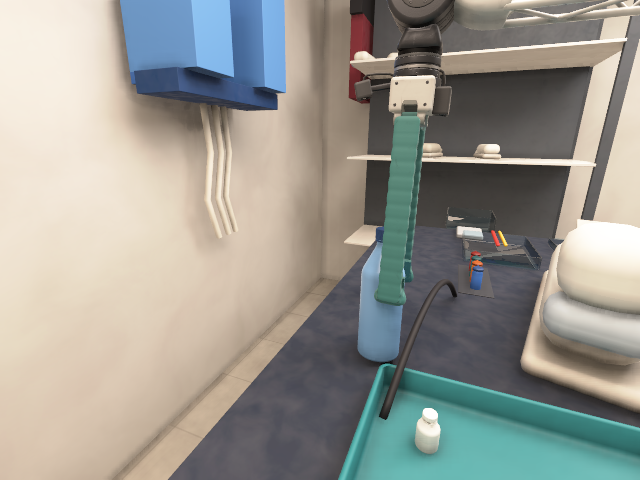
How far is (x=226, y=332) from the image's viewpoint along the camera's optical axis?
1.595 meters

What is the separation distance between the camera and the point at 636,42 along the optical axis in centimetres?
121.2

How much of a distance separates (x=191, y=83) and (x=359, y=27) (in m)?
1.324

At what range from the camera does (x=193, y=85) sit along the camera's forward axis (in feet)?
3.022

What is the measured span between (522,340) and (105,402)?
1195mm

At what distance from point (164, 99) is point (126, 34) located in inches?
8.44

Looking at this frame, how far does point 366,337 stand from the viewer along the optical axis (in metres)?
0.561

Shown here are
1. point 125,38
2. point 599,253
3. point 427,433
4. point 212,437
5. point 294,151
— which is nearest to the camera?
point 427,433

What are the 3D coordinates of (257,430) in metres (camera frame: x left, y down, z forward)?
(0.084, 0.255, 0.436)

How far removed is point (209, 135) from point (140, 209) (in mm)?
357

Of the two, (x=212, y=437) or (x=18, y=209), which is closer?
(x=212, y=437)

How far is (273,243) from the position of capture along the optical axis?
1.926 metres

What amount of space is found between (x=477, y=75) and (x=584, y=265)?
1.696 metres

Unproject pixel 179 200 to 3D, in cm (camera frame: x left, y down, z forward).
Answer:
(52.7, -14.8, 122.1)

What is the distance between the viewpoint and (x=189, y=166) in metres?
1.247

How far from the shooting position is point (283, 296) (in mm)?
2133

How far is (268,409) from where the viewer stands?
471 mm

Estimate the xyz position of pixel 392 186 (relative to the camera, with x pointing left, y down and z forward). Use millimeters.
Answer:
(-103, -76, 463)

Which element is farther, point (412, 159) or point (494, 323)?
point (494, 323)

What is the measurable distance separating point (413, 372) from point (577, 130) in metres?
1.882

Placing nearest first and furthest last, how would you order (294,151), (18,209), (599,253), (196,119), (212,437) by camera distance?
(212,437)
(599,253)
(18,209)
(196,119)
(294,151)

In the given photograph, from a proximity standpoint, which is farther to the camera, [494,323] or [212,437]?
[494,323]

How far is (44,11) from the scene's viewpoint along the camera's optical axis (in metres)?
0.770
